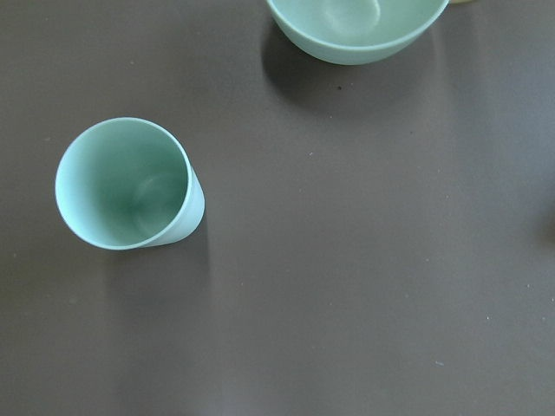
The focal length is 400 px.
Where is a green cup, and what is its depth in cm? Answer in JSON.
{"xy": [130, 192], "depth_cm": 29.8}
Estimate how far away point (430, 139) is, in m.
0.306
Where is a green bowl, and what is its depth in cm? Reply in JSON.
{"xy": [345, 32], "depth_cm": 31.6}
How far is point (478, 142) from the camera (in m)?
0.304
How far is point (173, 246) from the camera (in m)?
0.300
